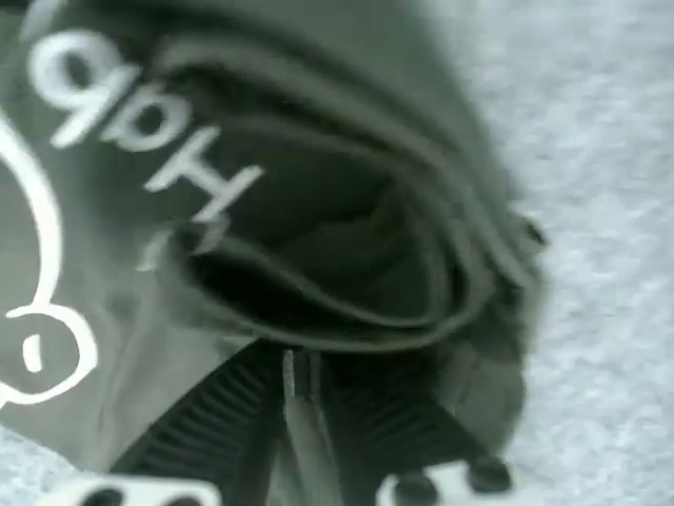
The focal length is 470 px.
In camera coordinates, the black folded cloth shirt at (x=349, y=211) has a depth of 124 mm.
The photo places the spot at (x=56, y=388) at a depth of 148 mm.
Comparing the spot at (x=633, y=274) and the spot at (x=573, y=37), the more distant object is the spot at (x=633, y=274).
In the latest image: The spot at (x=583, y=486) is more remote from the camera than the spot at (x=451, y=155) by 87 mm.
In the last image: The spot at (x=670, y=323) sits 163 mm from the camera.
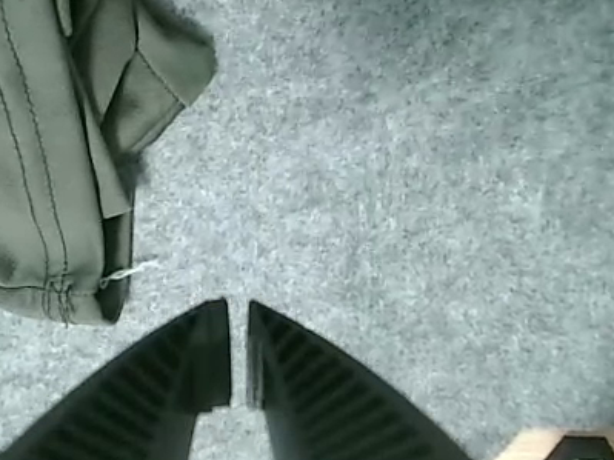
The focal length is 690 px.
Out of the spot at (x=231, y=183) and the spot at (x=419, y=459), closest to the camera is the spot at (x=419, y=459).
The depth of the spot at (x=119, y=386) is 104 mm.
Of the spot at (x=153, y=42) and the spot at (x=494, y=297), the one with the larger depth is the spot at (x=494, y=297).
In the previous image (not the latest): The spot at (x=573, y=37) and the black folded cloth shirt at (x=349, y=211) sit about 70 mm from each other.
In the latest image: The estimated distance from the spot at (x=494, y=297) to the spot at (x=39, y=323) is 152 mm.
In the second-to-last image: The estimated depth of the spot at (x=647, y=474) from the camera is 200 mm.
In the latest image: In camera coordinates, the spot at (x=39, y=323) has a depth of 237 mm.
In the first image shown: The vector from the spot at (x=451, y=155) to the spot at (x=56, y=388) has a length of 136 mm.
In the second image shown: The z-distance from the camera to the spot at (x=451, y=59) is 199 mm.
